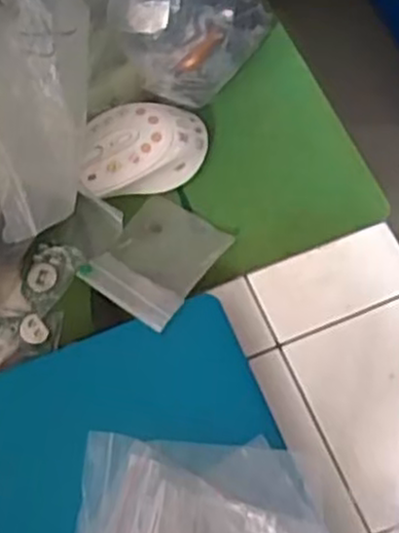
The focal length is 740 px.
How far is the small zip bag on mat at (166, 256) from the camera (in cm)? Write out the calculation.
Edge pixels: (194, 213), (118, 306)
True span ≈ 8.0 cm
Span in the image = √((194 − 118)² + (306 − 213)²) = 120 px
Depth = focal length × true span ÷ span in the image = 740 × 8.0 ÷ 120 = 49.3 cm
